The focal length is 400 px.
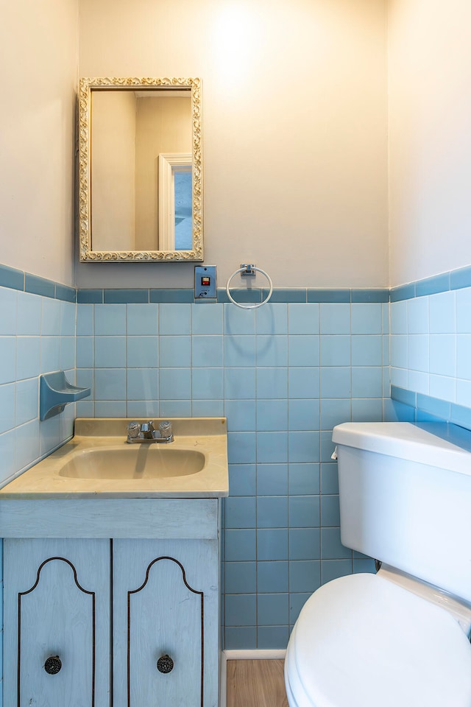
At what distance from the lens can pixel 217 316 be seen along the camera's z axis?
1469mm

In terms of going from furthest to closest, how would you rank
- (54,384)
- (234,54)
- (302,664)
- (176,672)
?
(234,54), (54,384), (176,672), (302,664)

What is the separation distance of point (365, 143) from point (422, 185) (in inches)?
13.6

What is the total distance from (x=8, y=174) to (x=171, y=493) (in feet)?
2.92

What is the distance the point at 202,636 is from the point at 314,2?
206 cm

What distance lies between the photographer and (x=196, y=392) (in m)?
1.47

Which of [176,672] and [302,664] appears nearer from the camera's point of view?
[302,664]

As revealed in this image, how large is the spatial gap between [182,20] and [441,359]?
4.87 ft

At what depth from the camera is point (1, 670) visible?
0.96 meters

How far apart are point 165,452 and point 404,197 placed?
119cm

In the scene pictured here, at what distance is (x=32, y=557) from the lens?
97 cm

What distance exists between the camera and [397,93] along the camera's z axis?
142 cm

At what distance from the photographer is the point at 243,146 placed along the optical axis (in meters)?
1.47

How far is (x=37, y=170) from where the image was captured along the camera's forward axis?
117cm

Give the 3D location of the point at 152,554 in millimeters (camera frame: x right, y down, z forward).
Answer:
(-201, 489, 972)

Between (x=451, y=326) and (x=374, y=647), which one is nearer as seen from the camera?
(x=374, y=647)

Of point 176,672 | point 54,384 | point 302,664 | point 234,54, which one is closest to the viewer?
point 302,664

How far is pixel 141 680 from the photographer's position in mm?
980

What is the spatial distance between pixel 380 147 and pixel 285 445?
116 cm

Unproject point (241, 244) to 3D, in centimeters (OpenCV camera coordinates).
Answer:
(2, -40, 147)

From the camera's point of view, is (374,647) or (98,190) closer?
(374,647)

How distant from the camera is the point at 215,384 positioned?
1471 mm

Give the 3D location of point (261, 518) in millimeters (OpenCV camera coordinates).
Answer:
(96, 609, 1476)
